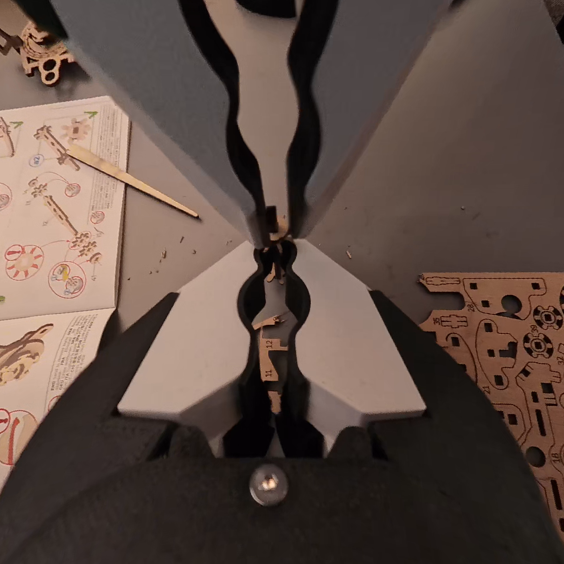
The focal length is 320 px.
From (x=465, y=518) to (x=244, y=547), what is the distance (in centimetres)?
3.2

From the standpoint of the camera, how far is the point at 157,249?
185mm

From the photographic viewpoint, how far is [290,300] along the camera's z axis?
0.111 m

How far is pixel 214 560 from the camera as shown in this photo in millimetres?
46

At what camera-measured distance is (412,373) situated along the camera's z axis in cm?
7.3

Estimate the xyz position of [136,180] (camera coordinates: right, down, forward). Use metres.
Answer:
(-0.090, -0.063, 0.193)

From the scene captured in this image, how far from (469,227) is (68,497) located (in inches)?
7.66

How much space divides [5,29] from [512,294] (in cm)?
40.8

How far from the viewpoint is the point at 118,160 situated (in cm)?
20.2

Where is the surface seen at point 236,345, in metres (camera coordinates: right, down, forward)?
(-0.011, 0.015, 0.080)

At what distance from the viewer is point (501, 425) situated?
2.53 inches

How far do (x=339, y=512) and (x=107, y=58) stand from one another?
7.9 centimetres

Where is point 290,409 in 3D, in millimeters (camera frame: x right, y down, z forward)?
(4, 59, 157)

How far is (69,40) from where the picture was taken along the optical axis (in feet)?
0.157

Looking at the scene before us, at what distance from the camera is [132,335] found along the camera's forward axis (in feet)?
0.272

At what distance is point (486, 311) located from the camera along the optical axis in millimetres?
161

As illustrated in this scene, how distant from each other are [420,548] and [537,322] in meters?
0.154

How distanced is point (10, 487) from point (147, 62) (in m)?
0.074
